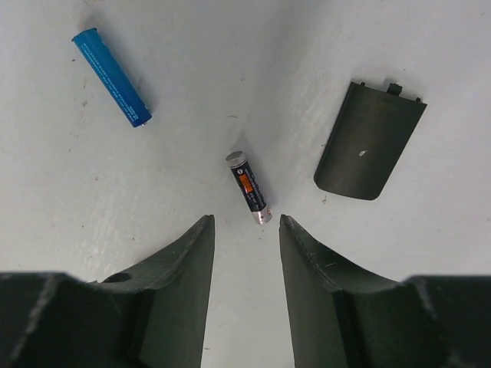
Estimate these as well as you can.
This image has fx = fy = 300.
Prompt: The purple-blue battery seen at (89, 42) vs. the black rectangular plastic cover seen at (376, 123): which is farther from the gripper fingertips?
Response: The purple-blue battery

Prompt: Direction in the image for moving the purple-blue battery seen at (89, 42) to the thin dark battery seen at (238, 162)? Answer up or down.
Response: Down

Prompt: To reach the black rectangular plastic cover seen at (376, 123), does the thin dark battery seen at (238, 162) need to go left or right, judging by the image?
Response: Right

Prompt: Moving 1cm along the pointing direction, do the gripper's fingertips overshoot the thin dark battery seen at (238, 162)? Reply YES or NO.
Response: NO

